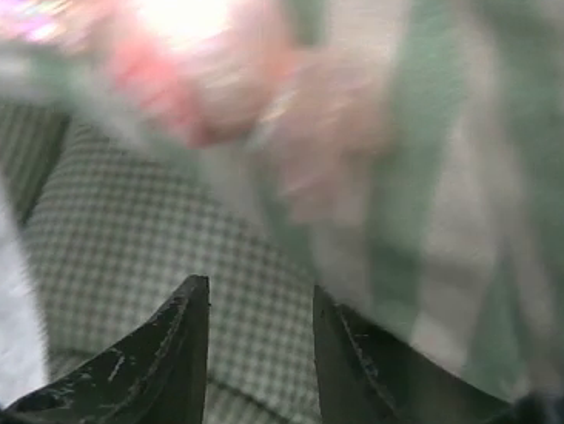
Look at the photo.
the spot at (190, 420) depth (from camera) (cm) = 11
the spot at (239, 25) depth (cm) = 11
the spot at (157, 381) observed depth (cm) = 8
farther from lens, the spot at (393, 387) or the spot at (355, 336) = spot at (355, 336)
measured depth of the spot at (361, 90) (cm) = 11
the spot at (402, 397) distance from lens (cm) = 8
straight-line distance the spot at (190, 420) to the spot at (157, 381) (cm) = 3
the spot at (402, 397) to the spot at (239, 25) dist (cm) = 7
